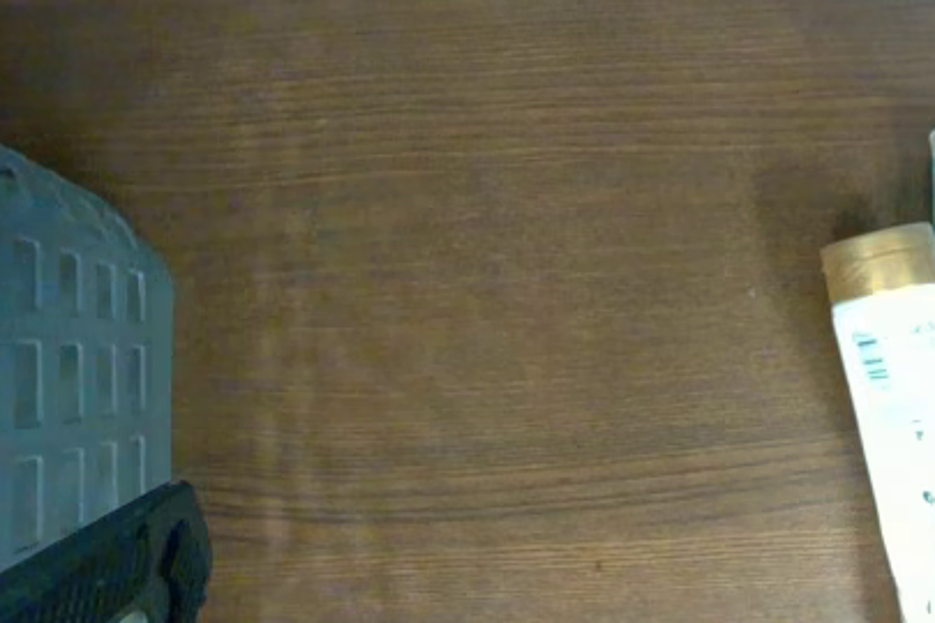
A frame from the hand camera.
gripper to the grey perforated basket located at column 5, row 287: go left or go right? left
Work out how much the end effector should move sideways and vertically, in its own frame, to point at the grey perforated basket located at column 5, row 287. left: 17.2 centimeters and down: 3.4 centimeters
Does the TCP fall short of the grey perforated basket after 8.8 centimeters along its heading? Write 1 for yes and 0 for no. 1
